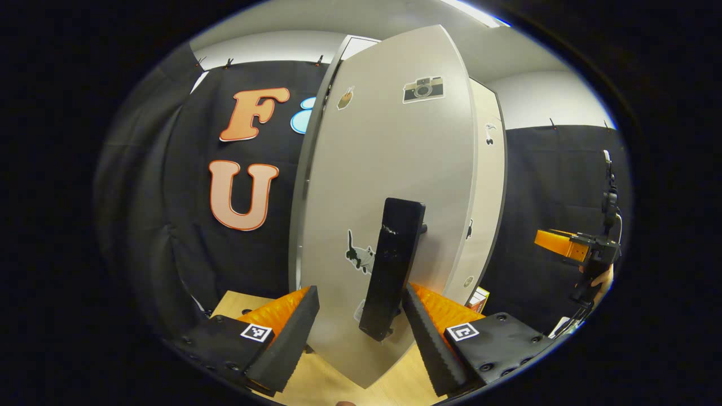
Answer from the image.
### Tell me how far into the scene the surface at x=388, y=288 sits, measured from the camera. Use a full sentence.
The range from the camera to the surface at x=388, y=288 is 5.2 in.

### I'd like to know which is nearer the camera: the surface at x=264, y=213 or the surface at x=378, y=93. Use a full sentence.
Of the surface at x=378, y=93 and the surface at x=264, y=213, the one nearer the lens is the surface at x=378, y=93.

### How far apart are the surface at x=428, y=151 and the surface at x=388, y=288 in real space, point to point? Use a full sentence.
The actual distance between the surface at x=428, y=151 and the surface at x=388, y=288 is close to 5.3 in.

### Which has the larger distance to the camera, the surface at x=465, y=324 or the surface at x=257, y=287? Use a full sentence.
Out of the surface at x=465, y=324 and the surface at x=257, y=287, the one further from the camera is the surface at x=257, y=287.

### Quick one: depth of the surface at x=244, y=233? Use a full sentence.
The surface at x=244, y=233 appears at a camera distance of 25.1 in.

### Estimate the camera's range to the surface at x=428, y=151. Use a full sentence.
The picture puts the surface at x=428, y=151 at a depth of 5.7 in.

